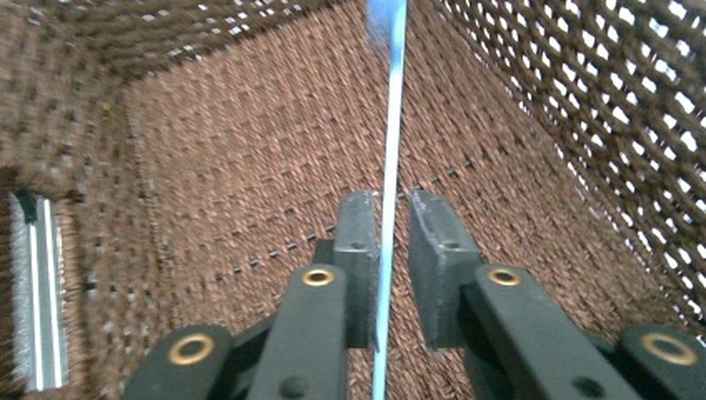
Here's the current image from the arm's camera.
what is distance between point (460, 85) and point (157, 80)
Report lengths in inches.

9.0 in

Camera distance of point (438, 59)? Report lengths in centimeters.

26.1 cm

